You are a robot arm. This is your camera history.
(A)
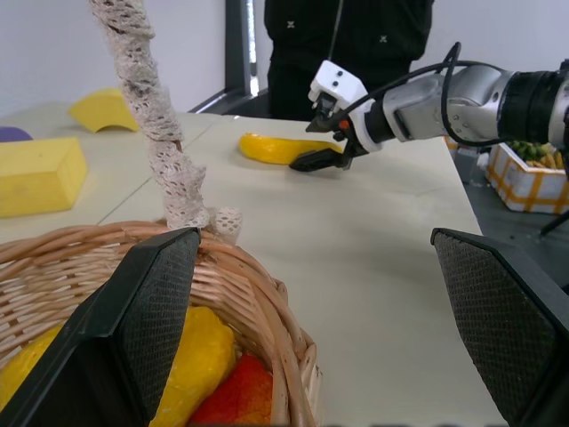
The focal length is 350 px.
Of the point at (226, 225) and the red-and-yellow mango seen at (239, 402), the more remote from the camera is the point at (226, 225).
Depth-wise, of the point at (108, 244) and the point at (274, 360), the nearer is the point at (274, 360).
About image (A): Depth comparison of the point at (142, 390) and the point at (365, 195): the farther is the point at (365, 195).
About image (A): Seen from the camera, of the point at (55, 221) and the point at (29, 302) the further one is the point at (55, 221).
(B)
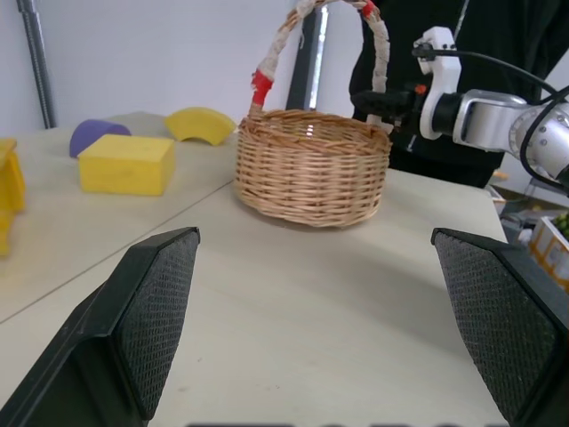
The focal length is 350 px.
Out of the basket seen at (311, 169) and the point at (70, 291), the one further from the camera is the basket seen at (311, 169).
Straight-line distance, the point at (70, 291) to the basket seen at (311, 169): 10.2 inches.
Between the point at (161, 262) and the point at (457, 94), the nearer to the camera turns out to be the point at (161, 262).
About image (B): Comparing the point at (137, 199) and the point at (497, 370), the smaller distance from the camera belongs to the point at (497, 370).
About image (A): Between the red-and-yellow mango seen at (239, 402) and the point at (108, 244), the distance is 4.5 inches.
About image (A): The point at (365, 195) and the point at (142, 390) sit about 15.2 inches from each other.
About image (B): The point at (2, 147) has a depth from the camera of 14.0 inches.
